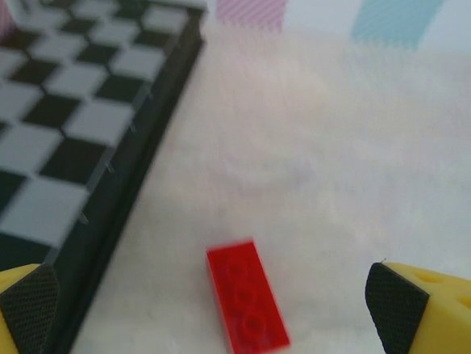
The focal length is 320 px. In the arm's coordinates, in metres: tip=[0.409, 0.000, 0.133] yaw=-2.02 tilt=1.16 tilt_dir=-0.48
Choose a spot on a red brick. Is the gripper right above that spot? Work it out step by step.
Red brick: pixel (247, 296)
Going straight down, the gripper lands at: (196, 353)
Gap right in the picture ≈ 0.029 m
Gap up in the picture ≈ 0.026 m
Picture right, in the arm's axes = (cos(yaw), sin(yaw)) = (cos(-2.02), sin(-2.02)) = (-0.434, -0.901)
Picture up, in the arm's axes = (-sin(yaw), cos(yaw)) = (0.901, -0.434)
Move = gap right × picture right + gap up × picture up = 0.029 × (-0.434, -0.901) + 0.026 × (0.901, -0.434) = (0.011, -0.037) m
Target = tip + move = (0.409, 0.000) + (0.011, -0.037) = (0.420, -0.037) m
Distance to move = √(0.011² + (-0.037)²) = 0.039 m
Lined up (within 0.02 m)? 0.039 ≥ 0.02, so no
